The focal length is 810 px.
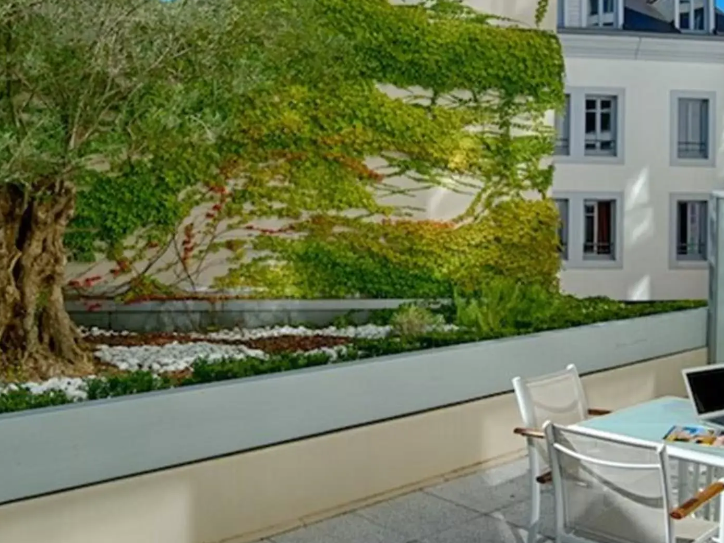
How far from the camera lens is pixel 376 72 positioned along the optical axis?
904 centimetres

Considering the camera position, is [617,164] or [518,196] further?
[617,164]

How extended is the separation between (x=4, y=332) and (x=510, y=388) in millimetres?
3372

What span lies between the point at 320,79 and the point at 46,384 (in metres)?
4.57

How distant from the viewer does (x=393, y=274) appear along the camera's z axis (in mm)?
9097

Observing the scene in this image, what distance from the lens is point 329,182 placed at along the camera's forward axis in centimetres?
879

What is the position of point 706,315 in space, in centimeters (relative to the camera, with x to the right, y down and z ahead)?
(341, 44, 760)

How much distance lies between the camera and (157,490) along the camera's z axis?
4224 millimetres

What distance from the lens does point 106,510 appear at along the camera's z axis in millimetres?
4079

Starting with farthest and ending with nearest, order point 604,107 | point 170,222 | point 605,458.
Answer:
point 604,107
point 170,222
point 605,458

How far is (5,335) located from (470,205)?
17.8 ft

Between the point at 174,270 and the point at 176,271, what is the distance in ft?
0.07

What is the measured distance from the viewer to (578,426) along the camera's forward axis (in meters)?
3.55

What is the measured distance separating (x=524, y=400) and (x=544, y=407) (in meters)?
0.20

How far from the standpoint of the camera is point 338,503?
4.86m

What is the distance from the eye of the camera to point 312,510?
15.6 ft

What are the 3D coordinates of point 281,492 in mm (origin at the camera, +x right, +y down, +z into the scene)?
(-411, 1198, 4632)

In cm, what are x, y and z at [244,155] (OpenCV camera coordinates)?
(-115, -120, 841)

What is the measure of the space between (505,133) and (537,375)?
441cm

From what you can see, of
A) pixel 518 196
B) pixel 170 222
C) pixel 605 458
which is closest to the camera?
pixel 605 458

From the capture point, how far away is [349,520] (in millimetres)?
4715

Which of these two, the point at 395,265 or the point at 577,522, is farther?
the point at 395,265

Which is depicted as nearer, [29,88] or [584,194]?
[29,88]
